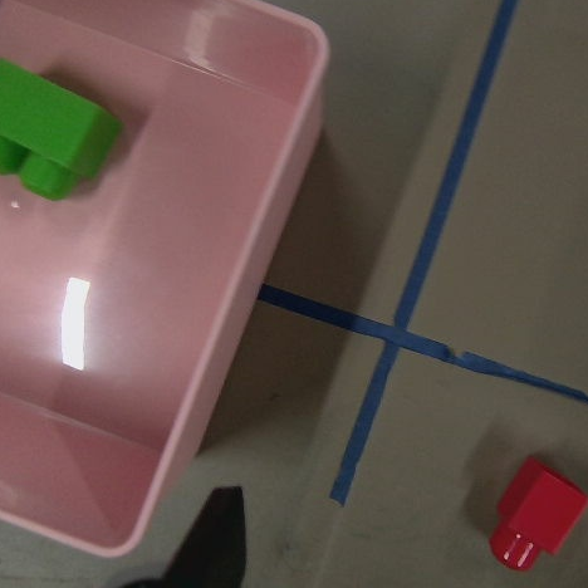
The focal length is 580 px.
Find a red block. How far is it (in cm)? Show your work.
Pixel: (539, 513)
Endpoints: (503, 563), (561, 475)
Apparent size = √((561 - 503)² + (563 - 475)²) = 105 px
Real size ≈ 5.9 cm
Distance from the camera = focal length · real size / apparent size = 580 · 5.9 / 105 = 32.6 cm
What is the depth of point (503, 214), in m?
0.349
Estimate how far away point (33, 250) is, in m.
0.344
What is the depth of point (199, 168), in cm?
34.5
